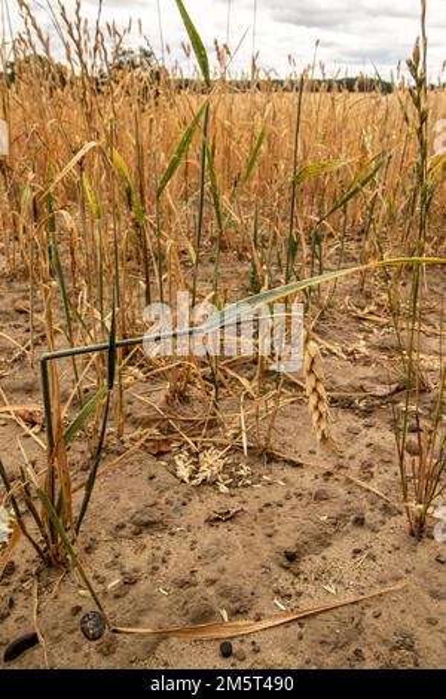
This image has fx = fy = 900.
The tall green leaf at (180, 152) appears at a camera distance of 0.85 metres.
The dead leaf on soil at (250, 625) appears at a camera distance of 0.76 metres.
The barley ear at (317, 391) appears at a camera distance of 0.65 metres.
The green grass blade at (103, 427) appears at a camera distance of 0.75 metres.
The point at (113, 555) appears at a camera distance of 0.84 metres.
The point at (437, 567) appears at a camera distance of 0.83 metres.
